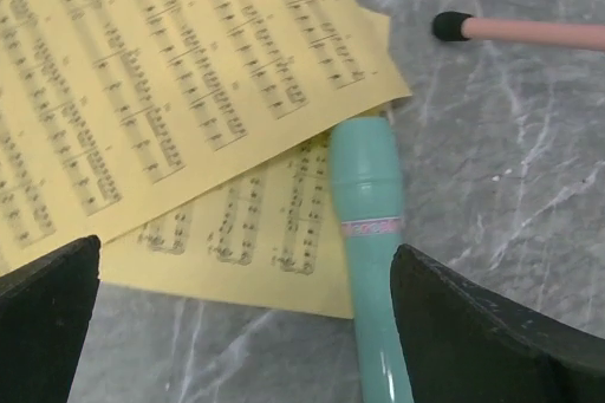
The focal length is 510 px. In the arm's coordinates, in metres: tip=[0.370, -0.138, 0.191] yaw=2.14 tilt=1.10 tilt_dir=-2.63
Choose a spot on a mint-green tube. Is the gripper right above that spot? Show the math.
Mint-green tube: at (364, 168)
Going straight down, the gripper lands at: (225, 275)
Error right in the image ~ 0.078 m
Error up in the image ~ 0.061 m
Image right, in the arm's axes = (cos(yaw), sin(yaw)) = (cos(2.14), sin(2.14)) = (-0.539, 0.842)
Image up, in the arm's axes = (-sin(yaw), cos(yaw)) = (-0.842, -0.539)
Move = error right * image right + error up * image up = 0.078 * (-0.539, 0.842) + 0.061 * (-0.842, -0.539) = (-0.093, 0.033) m
Goal = tip + move = (0.370, -0.138) + (-0.093, 0.033) = (0.277, -0.105) m
Length of the move = sqrt((-0.093)**2 + 0.033**2) = 0.099 m
Lined up (within 0.02 m)? 0.099 >= 0.02, so no
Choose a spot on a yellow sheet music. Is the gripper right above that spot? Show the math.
Yellow sheet music: at (90, 97)
Going straight down, the gripper lands at: (225, 275)
Error right in the image ~ -0.084 m
Error up in the image ~ 0.104 m
Image right, in the arm's axes = (cos(yaw), sin(yaw)) = (cos(2.14), sin(2.14)) = (-0.539, 0.842)
Image up, in the arm's axes = (-sin(yaw), cos(yaw)) = (-0.842, -0.539)
Move = error right * image right + error up * image up = -0.084 * (-0.539, 0.842) + 0.104 * (-0.842, -0.539) = (-0.042, -0.127) m
Goal = tip + move = (0.370, -0.138) + (-0.042, -0.127) = (0.328, -0.265) m
Length of the move = sqrt((-0.042)**2 + (-0.127)**2) = 0.134 m
Lined up (within 0.02 m)? 0.134 >= 0.02, so no
